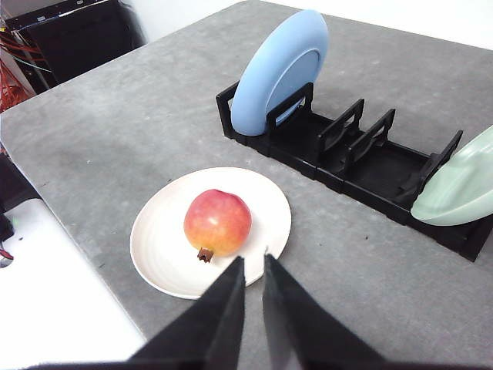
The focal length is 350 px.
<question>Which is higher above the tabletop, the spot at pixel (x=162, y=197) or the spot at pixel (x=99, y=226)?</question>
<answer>the spot at pixel (x=162, y=197)</answer>
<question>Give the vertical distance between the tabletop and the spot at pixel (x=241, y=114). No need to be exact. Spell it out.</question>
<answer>nine centimetres</answer>
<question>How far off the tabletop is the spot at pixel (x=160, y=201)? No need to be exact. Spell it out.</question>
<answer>two centimetres</answer>
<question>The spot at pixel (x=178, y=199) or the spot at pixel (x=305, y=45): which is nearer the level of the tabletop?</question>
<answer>the spot at pixel (x=178, y=199)</answer>
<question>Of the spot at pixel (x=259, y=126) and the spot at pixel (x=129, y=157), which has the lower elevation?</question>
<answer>the spot at pixel (x=129, y=157)</answer>
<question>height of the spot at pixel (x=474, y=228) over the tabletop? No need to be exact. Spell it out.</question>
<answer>five centimetres</answer>
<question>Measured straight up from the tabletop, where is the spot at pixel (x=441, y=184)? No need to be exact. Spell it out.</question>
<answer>three centimetres</answer>
